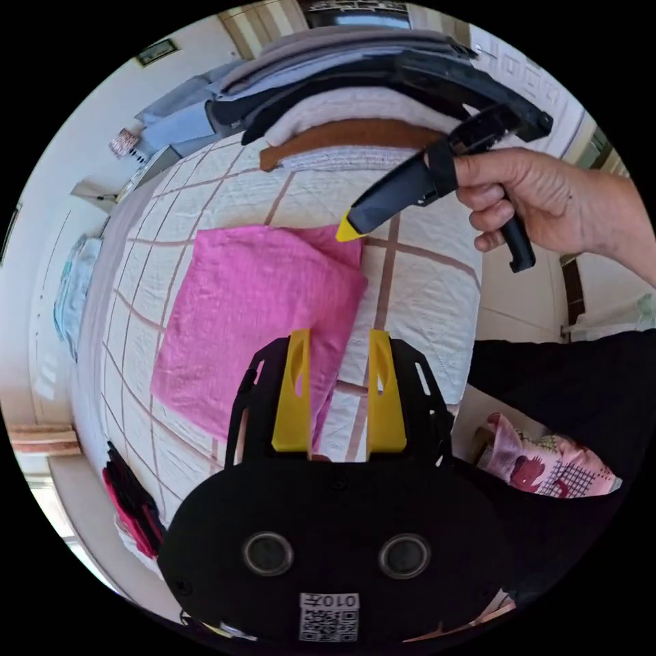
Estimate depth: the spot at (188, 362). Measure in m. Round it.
0.31 meters.
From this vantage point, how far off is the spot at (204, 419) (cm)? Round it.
29 centimeters.
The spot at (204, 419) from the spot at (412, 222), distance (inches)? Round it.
21 inches.
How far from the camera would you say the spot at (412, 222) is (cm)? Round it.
32 centimeters.
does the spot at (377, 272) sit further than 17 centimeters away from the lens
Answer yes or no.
Yes.
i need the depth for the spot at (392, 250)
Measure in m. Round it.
0.32 meters.
